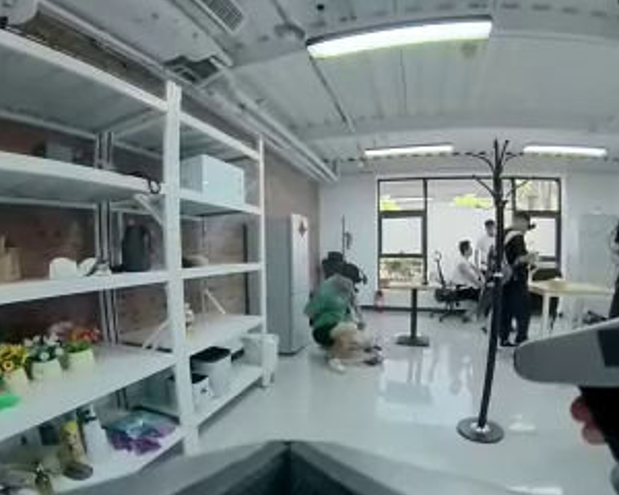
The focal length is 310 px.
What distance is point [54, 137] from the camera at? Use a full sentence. Point [54, 137] is at a depth of 133.4 cm.
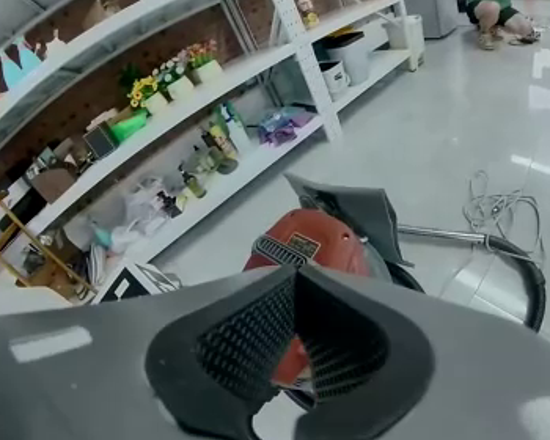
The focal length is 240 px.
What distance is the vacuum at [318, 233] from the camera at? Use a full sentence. The vacuum at [318, 233] is at a depth of 37.8 cm.
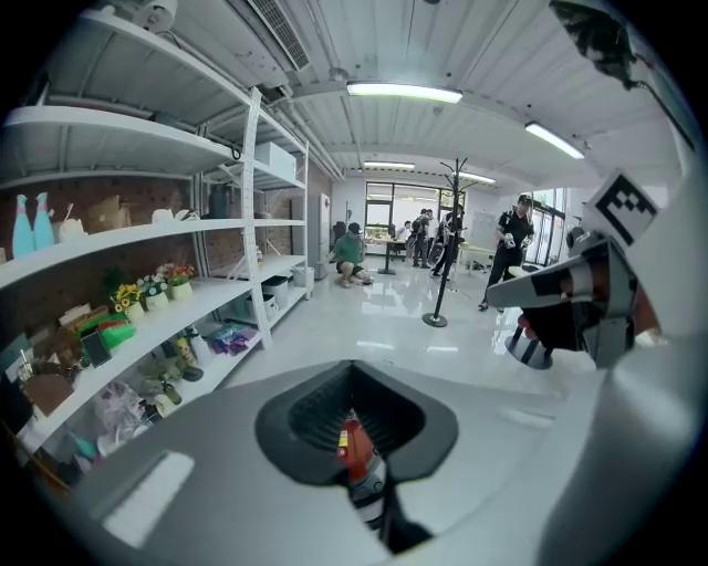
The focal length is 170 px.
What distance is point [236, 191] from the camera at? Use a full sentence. Point [236, 191] is at a depth of 134.5 cm.
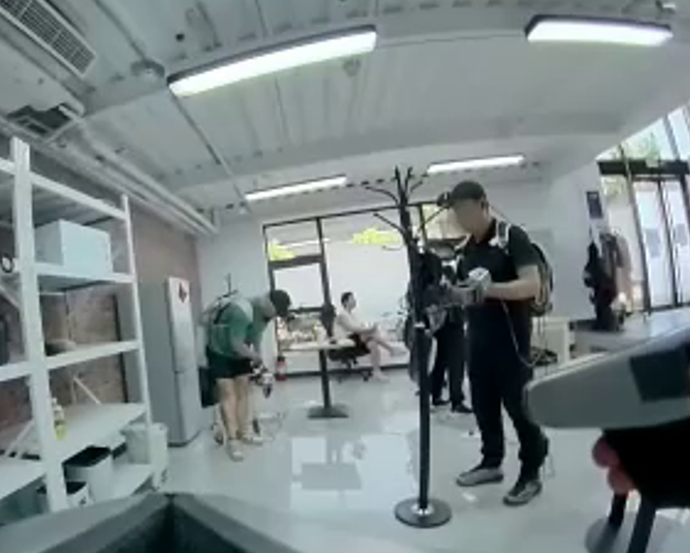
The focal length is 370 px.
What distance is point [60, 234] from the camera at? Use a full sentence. Point [60, 234] is at a depth of 133.7 cm.
